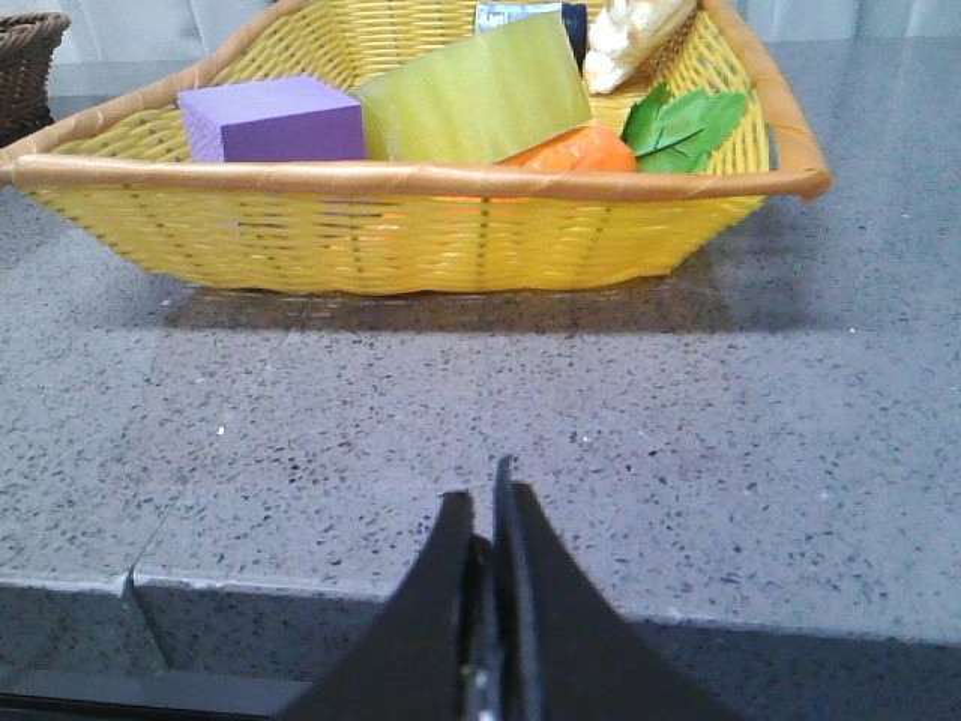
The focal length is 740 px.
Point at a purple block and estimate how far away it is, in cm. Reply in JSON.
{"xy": [289, 119], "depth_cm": 28.3}
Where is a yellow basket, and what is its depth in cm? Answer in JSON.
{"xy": [371, 229], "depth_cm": 26.8}
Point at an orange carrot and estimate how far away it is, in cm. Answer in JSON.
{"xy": [592, 146], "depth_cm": 31.4}
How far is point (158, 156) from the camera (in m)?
0.331
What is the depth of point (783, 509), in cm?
19.5
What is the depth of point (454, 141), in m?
0.302
